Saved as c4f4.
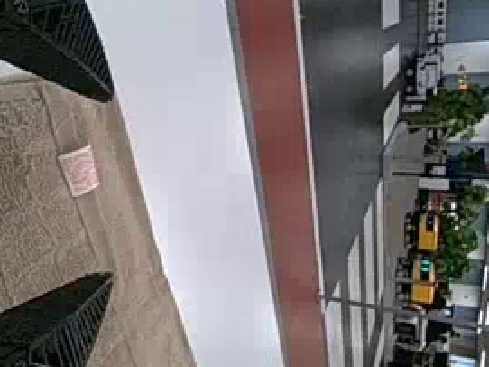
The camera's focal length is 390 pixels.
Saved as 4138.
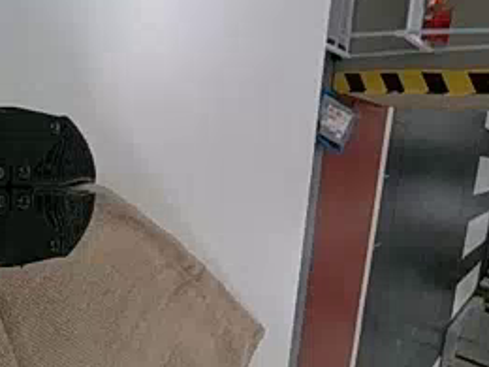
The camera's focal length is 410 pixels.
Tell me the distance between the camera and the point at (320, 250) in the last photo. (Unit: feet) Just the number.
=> 7.9
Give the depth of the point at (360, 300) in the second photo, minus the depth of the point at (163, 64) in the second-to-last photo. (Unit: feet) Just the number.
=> 8.6
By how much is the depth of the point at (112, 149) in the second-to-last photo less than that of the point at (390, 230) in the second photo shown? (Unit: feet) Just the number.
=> 9.8
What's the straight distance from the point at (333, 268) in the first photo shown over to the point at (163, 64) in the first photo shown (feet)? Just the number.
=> 12.6
